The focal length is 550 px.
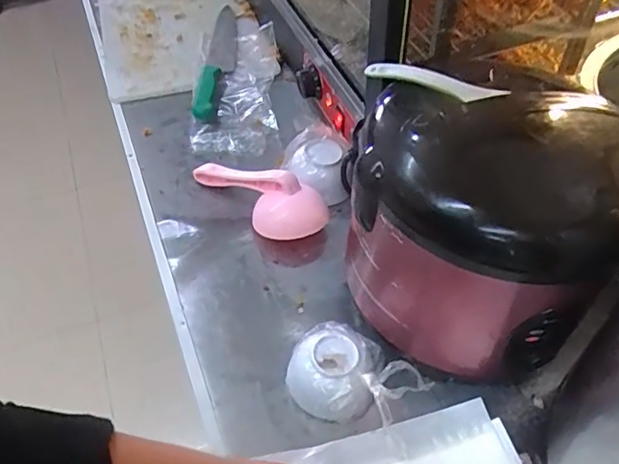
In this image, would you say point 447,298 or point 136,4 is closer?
point 447,298

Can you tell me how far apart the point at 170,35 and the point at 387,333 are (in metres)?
0.74

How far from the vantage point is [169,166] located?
795 mm

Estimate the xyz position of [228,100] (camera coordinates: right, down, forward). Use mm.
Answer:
(-129, -210, 871)

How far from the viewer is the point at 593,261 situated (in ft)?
1.42

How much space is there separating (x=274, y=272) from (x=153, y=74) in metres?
0.45

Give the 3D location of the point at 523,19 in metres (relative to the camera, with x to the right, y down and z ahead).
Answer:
(0.253, -0.252, 0.650)

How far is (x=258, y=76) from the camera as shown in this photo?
3.032 ft

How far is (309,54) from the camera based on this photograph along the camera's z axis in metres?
0.88

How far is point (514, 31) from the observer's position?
65.8 cm

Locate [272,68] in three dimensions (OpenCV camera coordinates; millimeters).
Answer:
(-62, -277, 924)

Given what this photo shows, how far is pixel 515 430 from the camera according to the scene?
545 millimetres

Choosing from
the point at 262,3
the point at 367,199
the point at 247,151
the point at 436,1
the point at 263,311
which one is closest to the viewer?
the point at 367,199

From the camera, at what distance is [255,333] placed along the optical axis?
0.60 meters

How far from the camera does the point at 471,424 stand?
0.52 metres

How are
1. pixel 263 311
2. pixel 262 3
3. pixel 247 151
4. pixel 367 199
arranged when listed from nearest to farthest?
pixel 367 199 → pixel 263 311 → pixel 247 151 → pixel 262 3

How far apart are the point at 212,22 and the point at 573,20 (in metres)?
0.64

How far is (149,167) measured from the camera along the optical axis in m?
0.79

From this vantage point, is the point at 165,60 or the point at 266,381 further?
the point at 165,60

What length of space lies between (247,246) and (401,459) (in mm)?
315

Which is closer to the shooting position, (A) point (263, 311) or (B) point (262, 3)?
(A) point (263, 311)

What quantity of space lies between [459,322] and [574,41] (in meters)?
0.42

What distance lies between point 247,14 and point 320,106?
0.39m
